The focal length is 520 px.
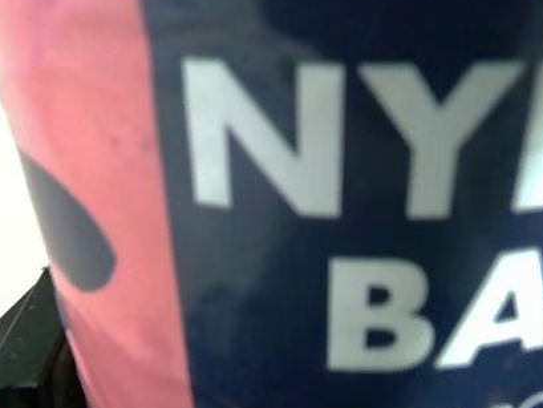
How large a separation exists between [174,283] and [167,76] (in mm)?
20

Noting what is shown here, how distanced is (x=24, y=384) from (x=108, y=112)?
0.112 ft

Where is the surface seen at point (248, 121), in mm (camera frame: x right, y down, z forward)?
(-2, -7, 42)

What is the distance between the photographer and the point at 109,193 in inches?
1.97

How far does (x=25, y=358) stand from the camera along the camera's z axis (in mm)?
63

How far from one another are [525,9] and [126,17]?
0.031 m

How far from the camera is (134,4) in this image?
0.041 meters

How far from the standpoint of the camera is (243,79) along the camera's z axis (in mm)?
41

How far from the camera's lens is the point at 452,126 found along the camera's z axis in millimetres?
41

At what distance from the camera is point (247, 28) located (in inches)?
1.54

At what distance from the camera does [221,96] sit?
1.64 inches

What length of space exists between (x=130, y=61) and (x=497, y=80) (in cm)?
2.9

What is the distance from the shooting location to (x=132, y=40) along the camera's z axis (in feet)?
0.138

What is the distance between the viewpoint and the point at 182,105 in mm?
43

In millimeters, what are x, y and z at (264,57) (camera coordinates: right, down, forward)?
(-1, -11, 40)

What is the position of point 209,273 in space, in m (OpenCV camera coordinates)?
(-0.006, 0.006, 0.049)
